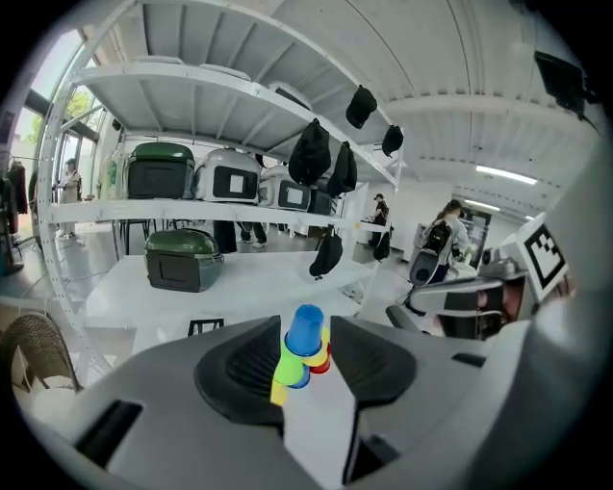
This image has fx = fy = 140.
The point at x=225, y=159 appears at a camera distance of 56.3 centimeters.
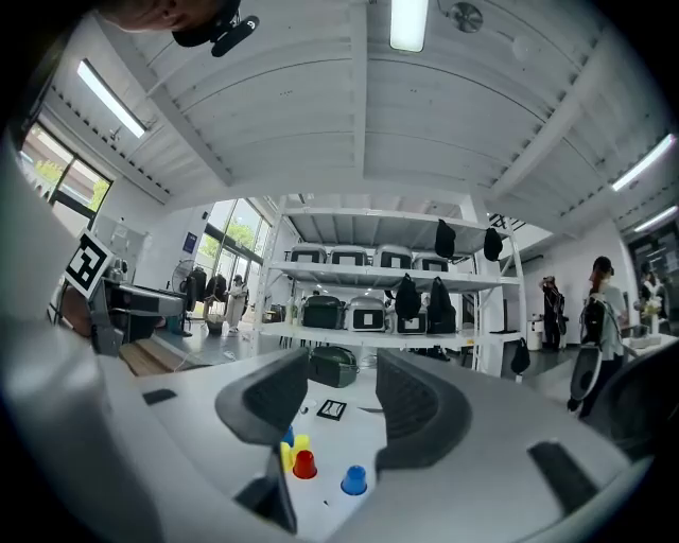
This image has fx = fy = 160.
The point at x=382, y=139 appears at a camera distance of 139.8 centimeters.
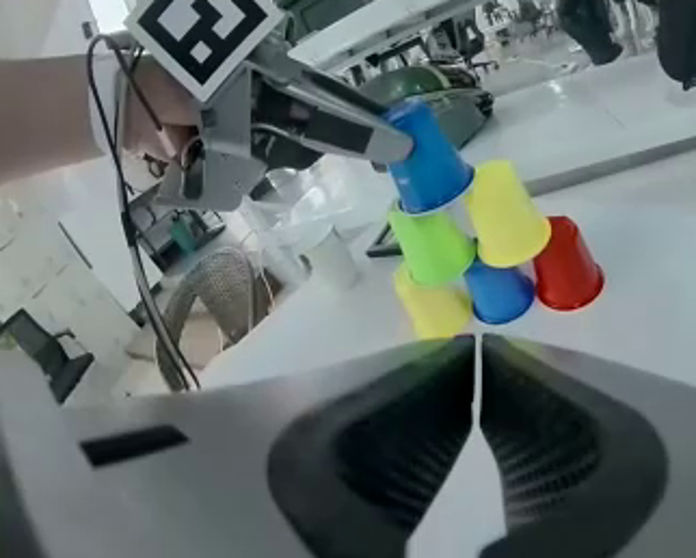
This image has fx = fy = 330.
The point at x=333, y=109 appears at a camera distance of 18.6 centimeters.
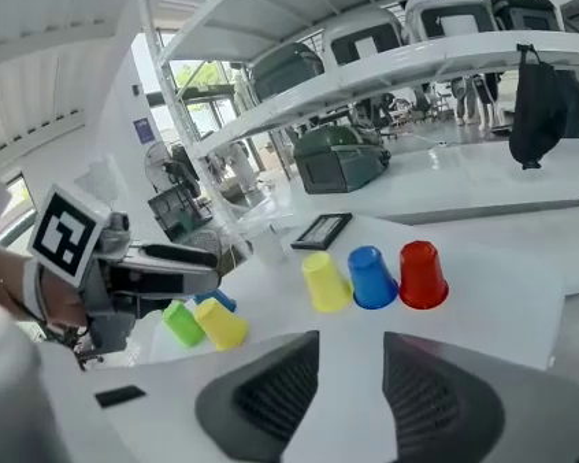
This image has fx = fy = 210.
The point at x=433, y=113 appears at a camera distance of 340.9 centimeters.
